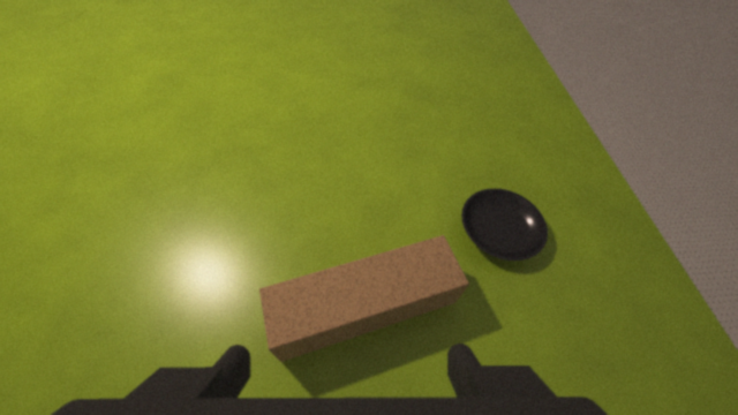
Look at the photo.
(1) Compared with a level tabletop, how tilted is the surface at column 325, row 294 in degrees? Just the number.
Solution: 0
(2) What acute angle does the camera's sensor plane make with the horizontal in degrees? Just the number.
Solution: 34
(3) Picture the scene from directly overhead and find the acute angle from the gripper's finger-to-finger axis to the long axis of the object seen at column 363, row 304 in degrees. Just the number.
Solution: 18
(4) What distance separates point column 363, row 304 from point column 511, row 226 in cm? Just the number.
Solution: 20
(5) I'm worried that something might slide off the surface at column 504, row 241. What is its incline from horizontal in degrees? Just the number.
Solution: 0
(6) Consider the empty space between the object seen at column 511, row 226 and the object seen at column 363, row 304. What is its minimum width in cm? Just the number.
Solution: 4
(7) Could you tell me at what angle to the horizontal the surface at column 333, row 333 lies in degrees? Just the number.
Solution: 89
